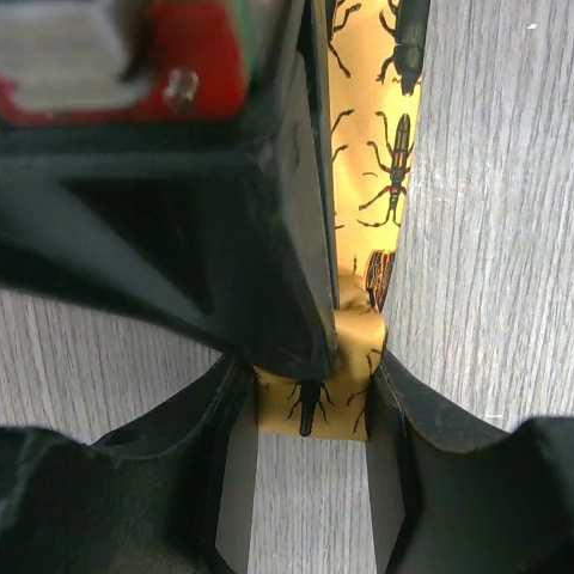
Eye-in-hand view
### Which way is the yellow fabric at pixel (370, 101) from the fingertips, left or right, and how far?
1.5 centimeters right

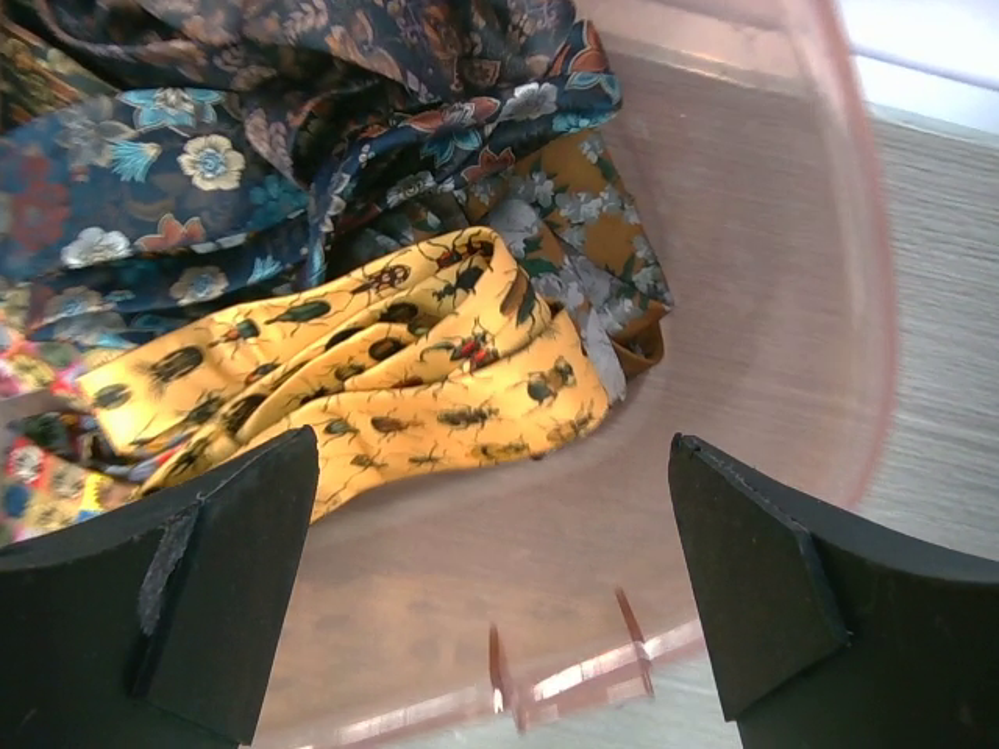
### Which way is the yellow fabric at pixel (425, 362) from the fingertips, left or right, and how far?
2.6 centimeters left

